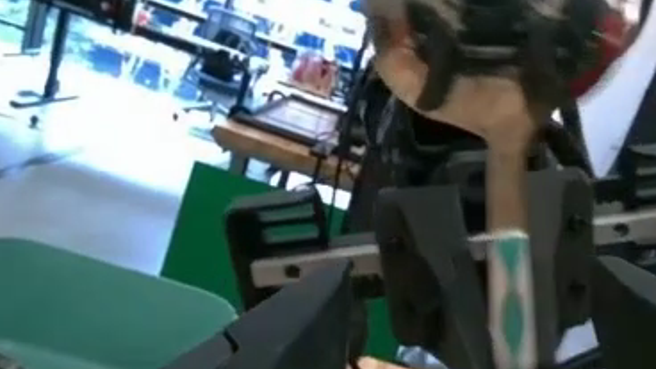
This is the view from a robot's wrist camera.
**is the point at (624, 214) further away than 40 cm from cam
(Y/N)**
N

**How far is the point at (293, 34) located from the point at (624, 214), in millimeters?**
4463 mm

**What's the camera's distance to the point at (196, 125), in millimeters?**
4634 mm

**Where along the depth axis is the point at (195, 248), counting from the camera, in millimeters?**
2025 mm

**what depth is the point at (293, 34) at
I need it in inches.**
177.2 in

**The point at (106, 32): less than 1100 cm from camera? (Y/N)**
Y

